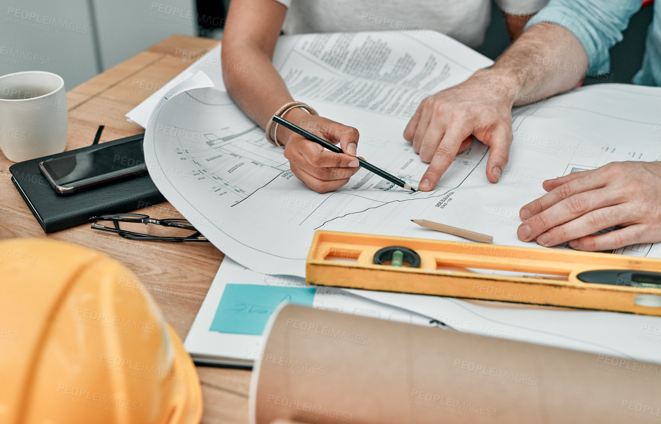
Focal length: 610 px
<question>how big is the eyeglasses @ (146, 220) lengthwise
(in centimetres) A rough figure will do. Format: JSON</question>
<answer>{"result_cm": 13}</answer>
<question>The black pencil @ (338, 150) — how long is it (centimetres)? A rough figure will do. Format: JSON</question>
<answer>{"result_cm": 20}</answer>
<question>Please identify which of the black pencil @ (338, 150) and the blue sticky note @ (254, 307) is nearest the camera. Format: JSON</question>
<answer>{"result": "blue sticky note"}</answer>
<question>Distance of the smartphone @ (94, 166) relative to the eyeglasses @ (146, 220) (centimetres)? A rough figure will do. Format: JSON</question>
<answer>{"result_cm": 13}</answer>
